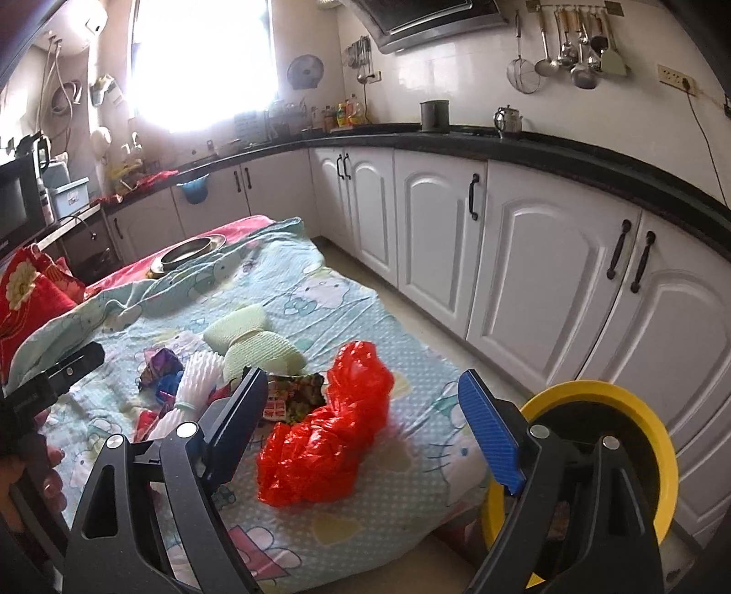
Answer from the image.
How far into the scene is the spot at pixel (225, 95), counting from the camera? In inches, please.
Close to 56.9 inches.

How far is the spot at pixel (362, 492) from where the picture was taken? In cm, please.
About 16.6 centimetres.

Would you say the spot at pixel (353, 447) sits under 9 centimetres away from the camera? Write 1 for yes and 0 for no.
0

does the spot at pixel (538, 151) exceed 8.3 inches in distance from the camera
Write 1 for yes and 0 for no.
1

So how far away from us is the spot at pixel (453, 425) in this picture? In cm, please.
Its depth is about 20.7 centimetres.

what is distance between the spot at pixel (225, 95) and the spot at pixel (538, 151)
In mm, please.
Roughly 2065 millimetres.

